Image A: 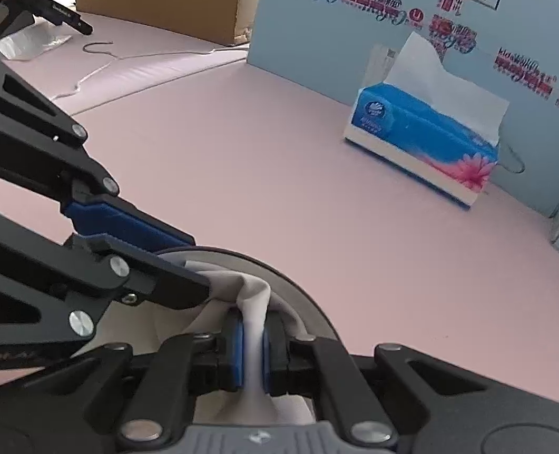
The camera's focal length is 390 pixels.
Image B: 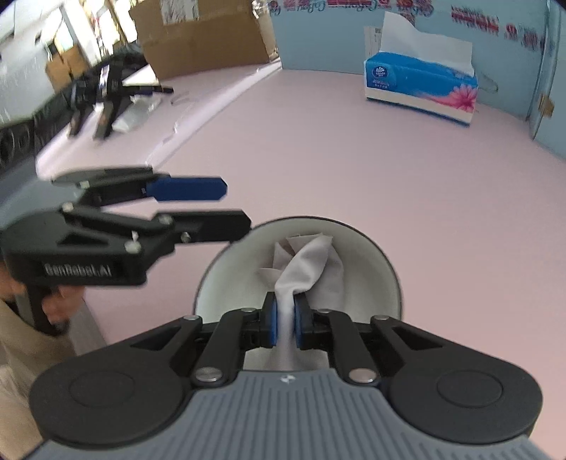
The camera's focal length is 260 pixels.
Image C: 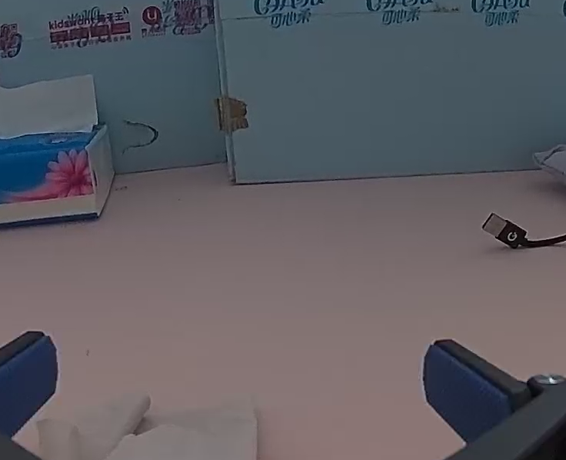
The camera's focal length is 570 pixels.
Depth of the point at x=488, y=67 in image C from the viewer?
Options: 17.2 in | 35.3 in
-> 17.2 in
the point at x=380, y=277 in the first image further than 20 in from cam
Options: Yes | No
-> No
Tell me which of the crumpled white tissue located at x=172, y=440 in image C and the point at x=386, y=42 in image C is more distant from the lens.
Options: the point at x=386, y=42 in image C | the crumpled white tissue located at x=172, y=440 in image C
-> the point at x=386, y=42 in image C
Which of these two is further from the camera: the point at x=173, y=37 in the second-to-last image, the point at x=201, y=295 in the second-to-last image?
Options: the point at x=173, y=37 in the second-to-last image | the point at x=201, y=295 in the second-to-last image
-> the point at x=173, y=37 in the second-to-last image
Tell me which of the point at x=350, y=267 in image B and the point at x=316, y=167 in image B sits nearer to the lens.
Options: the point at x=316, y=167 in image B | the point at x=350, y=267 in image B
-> the point at x=350, y=267 in image B
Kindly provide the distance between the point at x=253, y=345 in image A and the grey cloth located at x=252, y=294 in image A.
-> 0.9 in
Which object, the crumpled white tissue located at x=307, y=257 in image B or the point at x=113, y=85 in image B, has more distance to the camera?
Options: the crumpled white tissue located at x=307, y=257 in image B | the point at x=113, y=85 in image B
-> the point at x=113, y=85 in image B
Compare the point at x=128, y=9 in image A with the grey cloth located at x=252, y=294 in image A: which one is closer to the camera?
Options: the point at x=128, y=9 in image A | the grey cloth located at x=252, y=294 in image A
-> the grey cloth located at x=252, y=294 in image A
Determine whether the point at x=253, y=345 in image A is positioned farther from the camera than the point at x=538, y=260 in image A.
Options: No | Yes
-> No
